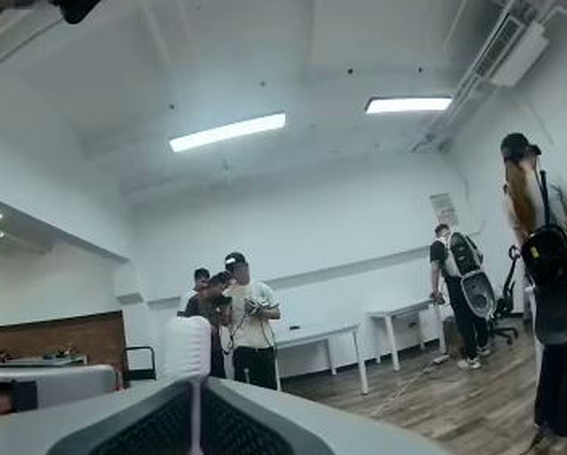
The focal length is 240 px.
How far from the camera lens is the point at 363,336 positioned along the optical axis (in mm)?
3266

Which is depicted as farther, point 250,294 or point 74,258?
point 74,258

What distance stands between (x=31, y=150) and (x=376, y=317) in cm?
446.8

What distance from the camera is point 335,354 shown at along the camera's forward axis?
3.13m

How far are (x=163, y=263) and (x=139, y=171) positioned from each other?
1407 millimetres

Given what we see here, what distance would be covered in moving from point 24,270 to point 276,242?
15.843 feet

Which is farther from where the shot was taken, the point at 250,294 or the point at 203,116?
the point at 203,116

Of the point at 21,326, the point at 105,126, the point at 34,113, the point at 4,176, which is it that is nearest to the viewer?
the point at 4,176

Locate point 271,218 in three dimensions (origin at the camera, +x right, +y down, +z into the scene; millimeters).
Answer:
(-171, -131, 3632)

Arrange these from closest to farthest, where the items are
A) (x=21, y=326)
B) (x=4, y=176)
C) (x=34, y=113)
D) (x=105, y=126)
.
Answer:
(x=4, y=176) → (x=34, y=113) → (x=105, y=126) → (x=21, y=326)

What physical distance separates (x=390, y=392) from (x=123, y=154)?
4061mm

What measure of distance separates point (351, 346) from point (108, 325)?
370.1cm

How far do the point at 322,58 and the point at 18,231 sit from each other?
5156 millimetres

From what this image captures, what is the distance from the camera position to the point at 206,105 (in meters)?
2.62

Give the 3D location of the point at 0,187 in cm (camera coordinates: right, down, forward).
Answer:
(-201.1, -41.3, 102.5)

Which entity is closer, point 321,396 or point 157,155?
point 321,396

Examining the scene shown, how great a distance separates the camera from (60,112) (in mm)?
1802

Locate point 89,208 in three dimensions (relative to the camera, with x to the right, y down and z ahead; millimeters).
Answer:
(-2180, -297, 2219)

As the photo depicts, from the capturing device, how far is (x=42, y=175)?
1523 mm

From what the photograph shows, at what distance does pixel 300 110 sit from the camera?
3148 millimetres

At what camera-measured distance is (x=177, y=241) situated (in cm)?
335.1

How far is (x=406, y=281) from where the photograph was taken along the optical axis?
3582 millimetres

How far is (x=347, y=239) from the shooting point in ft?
12.01
